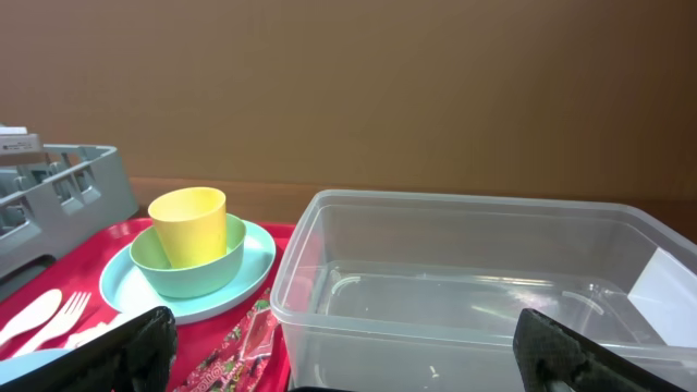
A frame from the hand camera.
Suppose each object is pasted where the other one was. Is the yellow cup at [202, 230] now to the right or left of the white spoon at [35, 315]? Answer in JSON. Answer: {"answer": "left"}
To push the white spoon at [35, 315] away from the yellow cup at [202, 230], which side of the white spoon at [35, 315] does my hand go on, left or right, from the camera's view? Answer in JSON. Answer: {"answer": "right"}
